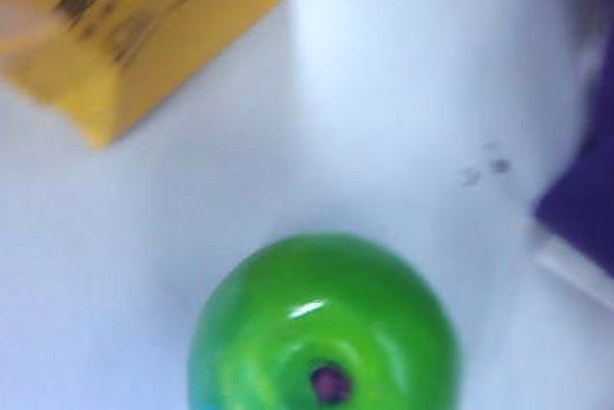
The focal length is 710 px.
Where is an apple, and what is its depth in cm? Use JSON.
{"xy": [326, 379], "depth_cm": 18.3}
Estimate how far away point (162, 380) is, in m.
0.25
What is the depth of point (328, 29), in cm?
27.2
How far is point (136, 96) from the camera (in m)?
0.24
